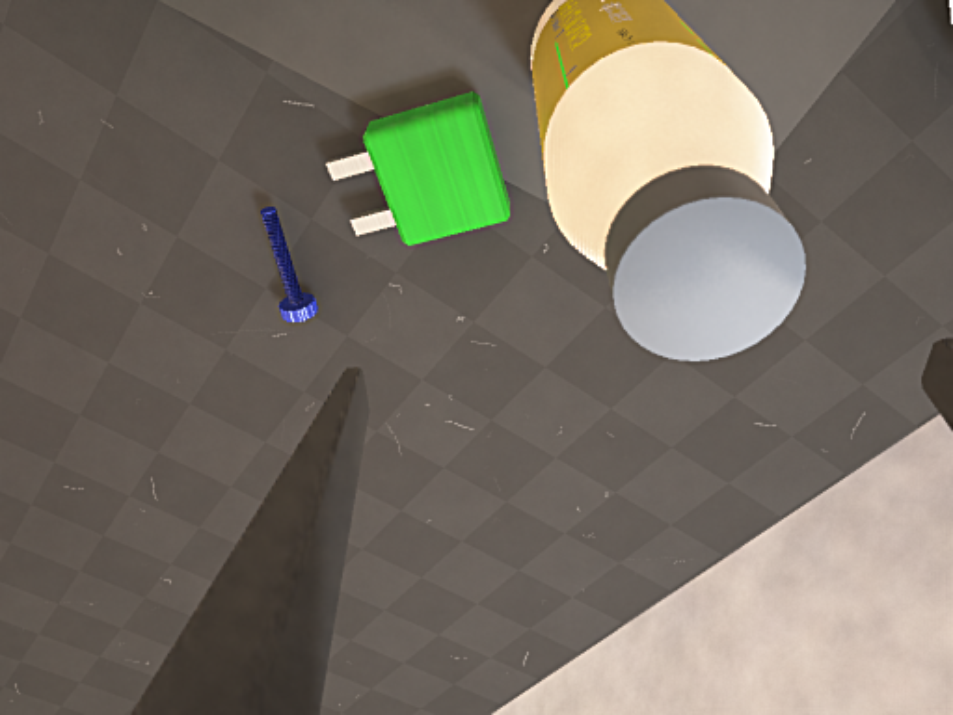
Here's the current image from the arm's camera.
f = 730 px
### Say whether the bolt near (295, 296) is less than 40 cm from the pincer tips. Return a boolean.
True

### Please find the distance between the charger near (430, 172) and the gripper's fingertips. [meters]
~0.153 m.

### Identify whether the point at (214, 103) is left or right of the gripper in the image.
Left.

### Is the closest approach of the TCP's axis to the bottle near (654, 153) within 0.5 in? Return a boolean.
False

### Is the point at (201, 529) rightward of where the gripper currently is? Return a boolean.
False

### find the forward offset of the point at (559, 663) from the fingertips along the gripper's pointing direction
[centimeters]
~16.7 cm.

